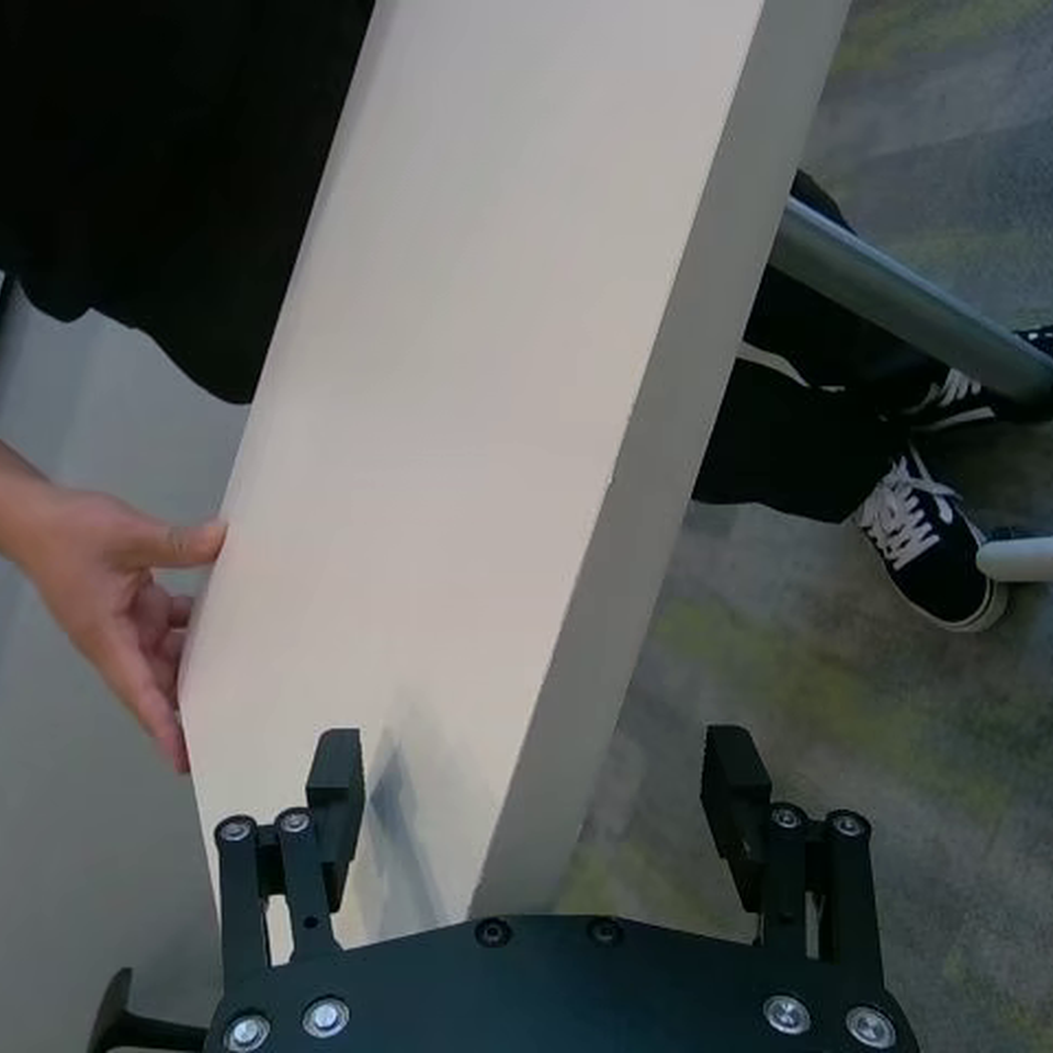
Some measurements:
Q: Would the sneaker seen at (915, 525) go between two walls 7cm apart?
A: No
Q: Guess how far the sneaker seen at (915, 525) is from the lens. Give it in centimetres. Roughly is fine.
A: Maybe 91cm.
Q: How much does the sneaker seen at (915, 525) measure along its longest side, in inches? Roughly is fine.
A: It's about 7in long.
